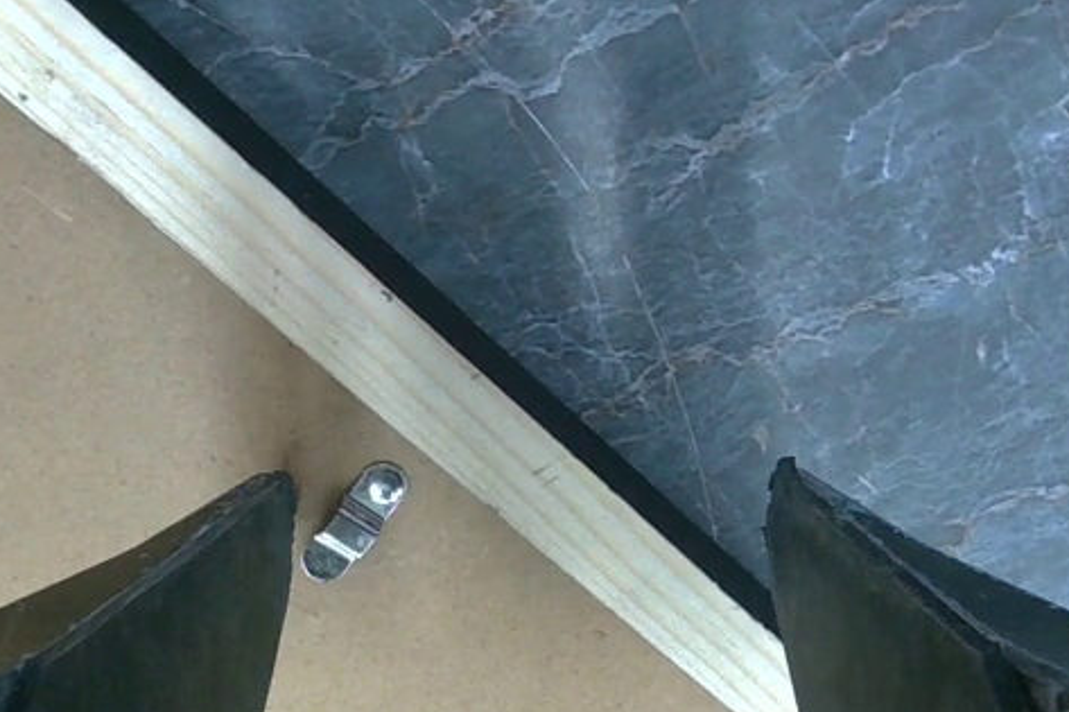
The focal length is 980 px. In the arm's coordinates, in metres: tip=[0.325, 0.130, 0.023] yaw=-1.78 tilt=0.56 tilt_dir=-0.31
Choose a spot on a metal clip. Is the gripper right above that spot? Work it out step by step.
Metal clip: at (378, 489)
Spot straight below the gripper: (523, 464)
Error right in the image ≈ -0.024 m
Error up in the image ≈ -0.004 m
Image right, in the arm's axes = (cos(yaw), sin(yaw)) = (cos(-1.78), sin(-1.78)) = (-0.208, -0.978)
Image up, in the arm's axes = (-sin(yaw), cos(yaw)) = (0.978, -0.208)
Move = error right * image right + error up * image up = -0.024 * (-0.208, -0.978) + (-0.004) * (0.978, -0.208) = (0.001, 0.024) m
Target = tip + move = (0.325, 0.130) + (0.001, 0.024) = (0.326, 0.154) m
Length of the move = sqrt(0.001^2 + 0.024^2) = 0.024 m
Lined up (within 0.02 m)? 0.024 >= 0.02, so no
